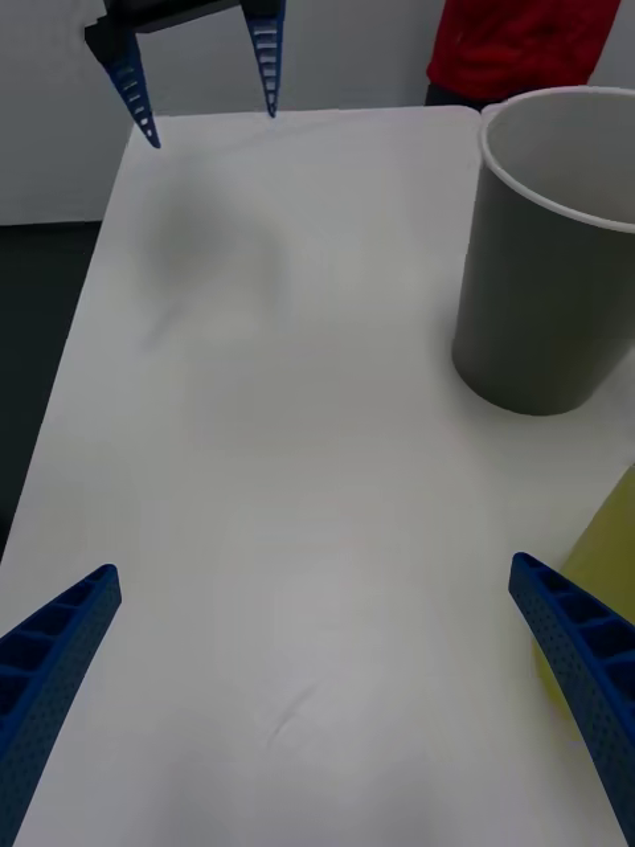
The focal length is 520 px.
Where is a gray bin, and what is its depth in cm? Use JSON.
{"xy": [548, 293], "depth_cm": 39.0}
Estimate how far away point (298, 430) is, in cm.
50.4
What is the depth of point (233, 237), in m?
0.68
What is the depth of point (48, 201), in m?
1.83
